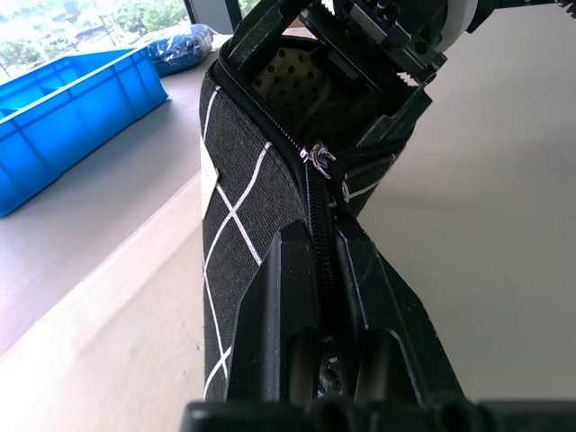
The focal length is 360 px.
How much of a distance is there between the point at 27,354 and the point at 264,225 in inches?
8.21

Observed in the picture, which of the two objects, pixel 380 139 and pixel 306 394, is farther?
pixel 380 139

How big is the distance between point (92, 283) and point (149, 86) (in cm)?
34.2

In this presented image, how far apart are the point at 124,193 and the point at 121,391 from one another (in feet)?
0.708

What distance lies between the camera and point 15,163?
0.372 m

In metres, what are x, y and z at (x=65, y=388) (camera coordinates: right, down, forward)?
(-0.128, 0.097, 0.198)

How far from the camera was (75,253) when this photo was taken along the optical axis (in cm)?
29.3

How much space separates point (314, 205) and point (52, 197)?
0.394 meters

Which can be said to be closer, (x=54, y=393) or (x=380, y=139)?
(x=380, y=139)

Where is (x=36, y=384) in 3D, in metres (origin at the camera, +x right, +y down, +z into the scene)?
(-0.149, 0.098, 0.204)

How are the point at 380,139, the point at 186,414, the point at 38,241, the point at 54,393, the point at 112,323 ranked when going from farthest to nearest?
the point at 38,241 > the point at 112,323 > the point at 54,393 > the point at 380,139 > the point at 186,414

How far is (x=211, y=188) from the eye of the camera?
153 millimetres

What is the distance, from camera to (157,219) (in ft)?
1.010

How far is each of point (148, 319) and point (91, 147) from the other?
0.310 metres

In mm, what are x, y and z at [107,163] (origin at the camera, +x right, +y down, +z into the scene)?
(-216, -66, 416)

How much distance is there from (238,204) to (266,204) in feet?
0.069

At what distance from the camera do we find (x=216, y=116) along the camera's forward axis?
0.142 meters

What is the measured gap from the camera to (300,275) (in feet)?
0.220

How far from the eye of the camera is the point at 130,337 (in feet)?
0.715

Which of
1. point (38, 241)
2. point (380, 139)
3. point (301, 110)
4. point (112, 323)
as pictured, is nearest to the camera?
point (380, 139)

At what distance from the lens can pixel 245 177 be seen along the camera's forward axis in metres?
0.129

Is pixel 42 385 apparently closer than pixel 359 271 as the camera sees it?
No

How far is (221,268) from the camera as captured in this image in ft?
0.469
